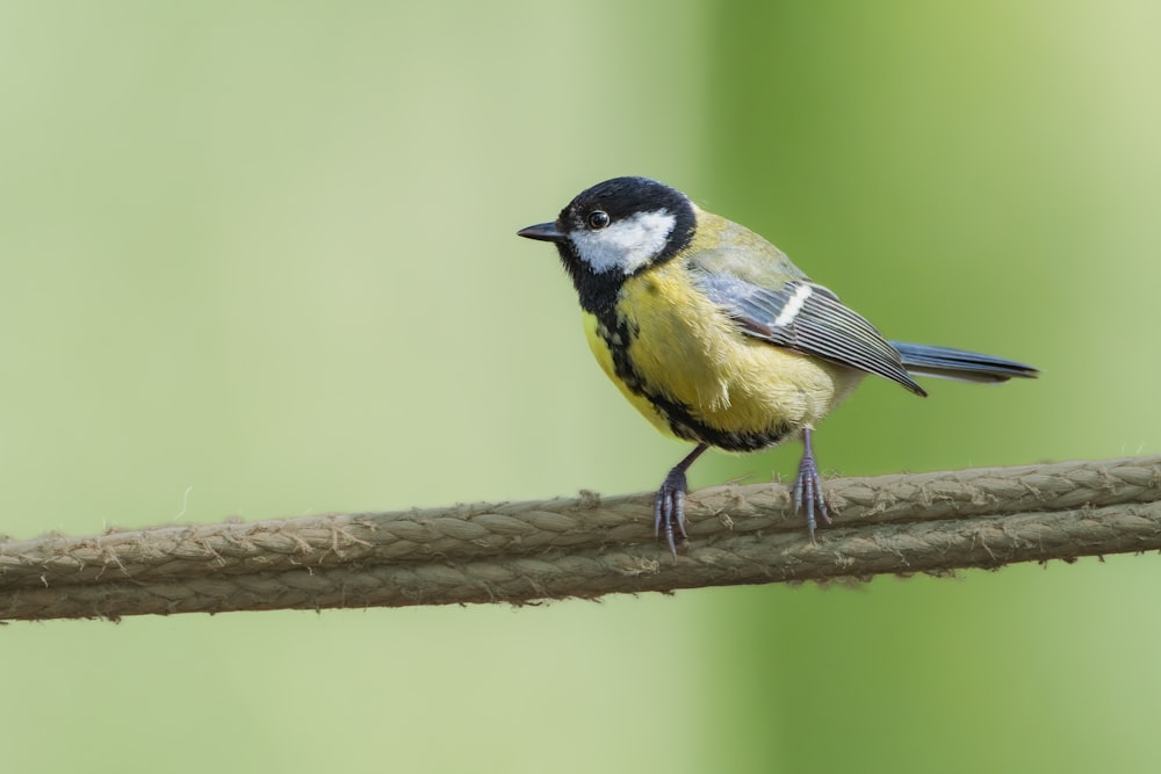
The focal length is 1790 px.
Looking through the camera, the great tit is about 0.409 m away.
